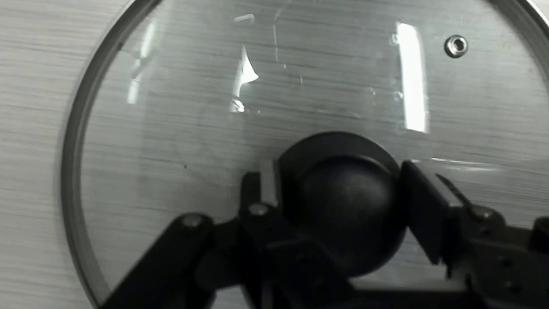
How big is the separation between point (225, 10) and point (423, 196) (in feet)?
0.392

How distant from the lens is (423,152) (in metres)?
0.206

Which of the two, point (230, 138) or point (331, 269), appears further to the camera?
point (230, 138)

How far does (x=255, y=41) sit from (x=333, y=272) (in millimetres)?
132

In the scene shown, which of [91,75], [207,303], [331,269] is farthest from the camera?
[91,75]

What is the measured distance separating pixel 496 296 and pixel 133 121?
0.165 meters

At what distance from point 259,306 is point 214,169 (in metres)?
0.097

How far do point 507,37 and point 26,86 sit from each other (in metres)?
0.229

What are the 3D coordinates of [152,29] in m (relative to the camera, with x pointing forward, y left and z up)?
(0.195, 0.057, 0.058)

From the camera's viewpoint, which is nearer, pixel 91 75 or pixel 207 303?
pixel 207 303

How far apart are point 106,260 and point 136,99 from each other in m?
0.081

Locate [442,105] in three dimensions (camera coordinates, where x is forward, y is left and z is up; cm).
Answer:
(20.3, -7.9, 2.3)

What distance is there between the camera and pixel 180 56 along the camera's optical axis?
0.198m

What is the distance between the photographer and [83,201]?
0.205 metres

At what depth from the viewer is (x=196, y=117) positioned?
0.201 m

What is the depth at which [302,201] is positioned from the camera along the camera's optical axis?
0.516ft

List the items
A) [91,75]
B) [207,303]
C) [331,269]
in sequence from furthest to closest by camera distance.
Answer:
[91,75]
[207,303]
[331,269]

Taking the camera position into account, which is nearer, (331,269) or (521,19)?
(331,269)

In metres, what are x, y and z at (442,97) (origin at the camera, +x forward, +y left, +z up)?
(0.202, -0.079, 0.027)

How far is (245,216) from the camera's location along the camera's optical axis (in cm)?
12.4

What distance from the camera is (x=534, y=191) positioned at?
209 millimetres

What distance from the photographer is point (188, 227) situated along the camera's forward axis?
114mm

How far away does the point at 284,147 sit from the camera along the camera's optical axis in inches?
8.04
